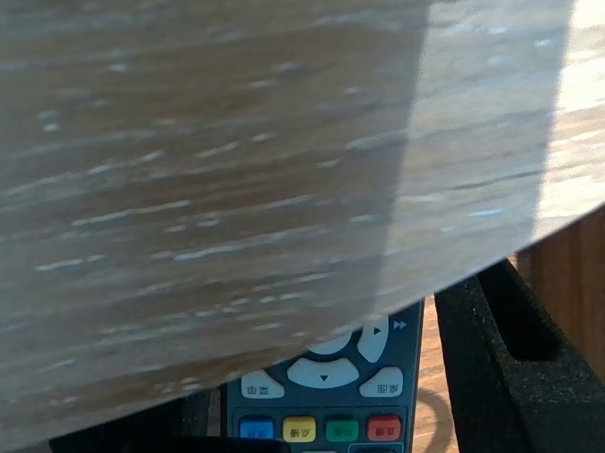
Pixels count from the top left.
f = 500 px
* **distance point <270, 419> to the remote at <322, 417>:** 1.2 centimetres.
* **the remote at <322, 417> depth:** 11.6 centimetres.
* **point <270, 419> camera range:** 11.4 centimetres.
* **point <296, 415> z-depth:** 11.5 centimetres.
* **point <389, 444> distance from viewpoint:** 11.8 centimetres.
